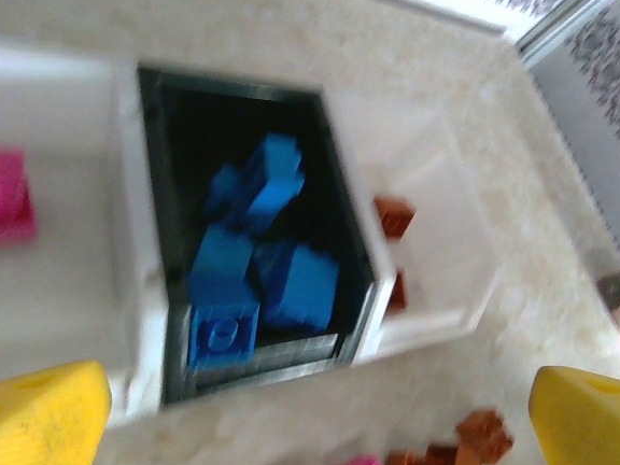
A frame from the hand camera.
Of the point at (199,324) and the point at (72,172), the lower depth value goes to the point at (199,324).
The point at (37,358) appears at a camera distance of 22.2 cm.
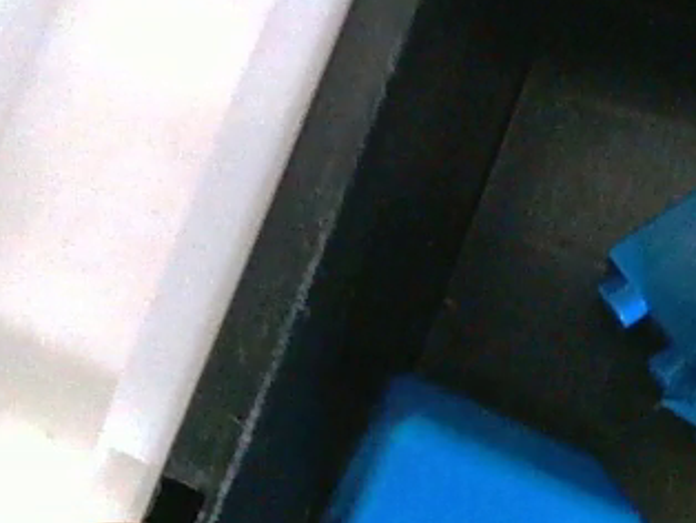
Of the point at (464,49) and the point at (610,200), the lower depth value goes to the point at (464,49).
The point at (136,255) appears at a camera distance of 21.1 cm.
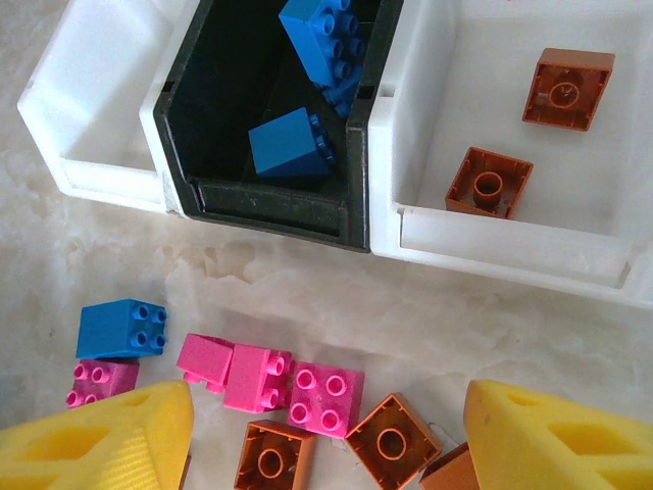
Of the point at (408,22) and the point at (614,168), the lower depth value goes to the point at (408,22).
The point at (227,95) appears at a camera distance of 24.6 cm.
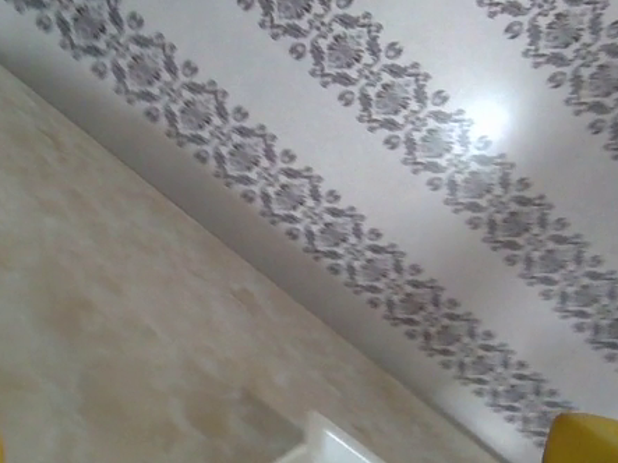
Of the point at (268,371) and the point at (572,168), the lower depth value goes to the point at (268,371).
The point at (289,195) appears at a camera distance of 53.7 cm.
